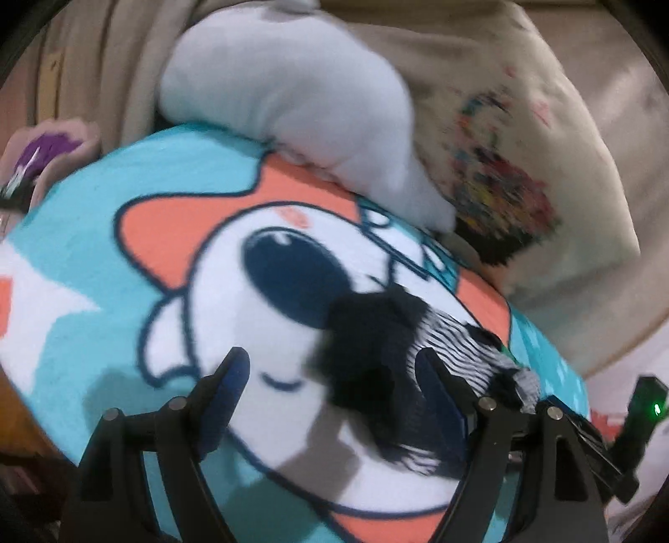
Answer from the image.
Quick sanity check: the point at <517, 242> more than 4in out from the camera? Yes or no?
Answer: yes
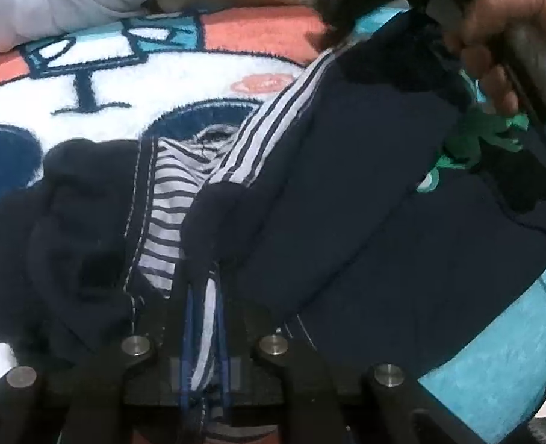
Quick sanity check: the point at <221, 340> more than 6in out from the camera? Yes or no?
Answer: no
